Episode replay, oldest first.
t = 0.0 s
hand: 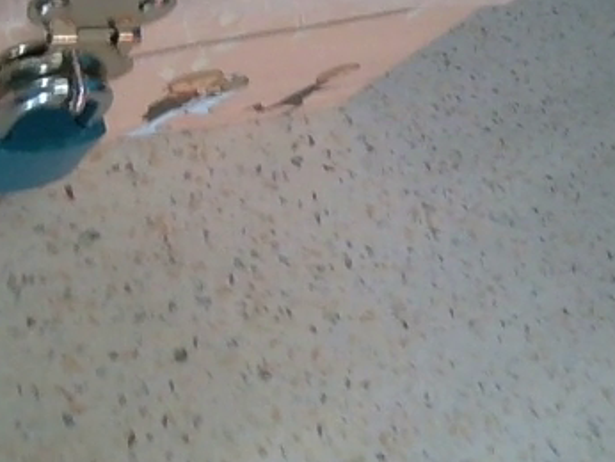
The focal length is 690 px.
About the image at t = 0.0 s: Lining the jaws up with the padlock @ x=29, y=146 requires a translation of 5 centimetres to the left and 2 centimetres up.
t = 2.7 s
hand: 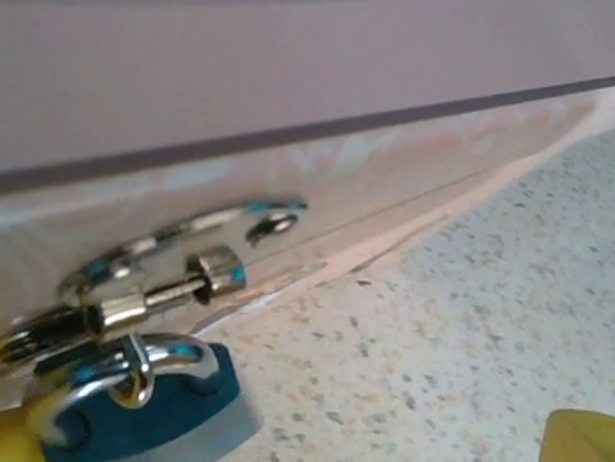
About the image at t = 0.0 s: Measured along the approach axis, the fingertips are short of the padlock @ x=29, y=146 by 5 centimetres.
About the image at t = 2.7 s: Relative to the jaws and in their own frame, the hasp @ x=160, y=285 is 1 centimetre to the left, 3 centimetres up and 1 centimetre back.
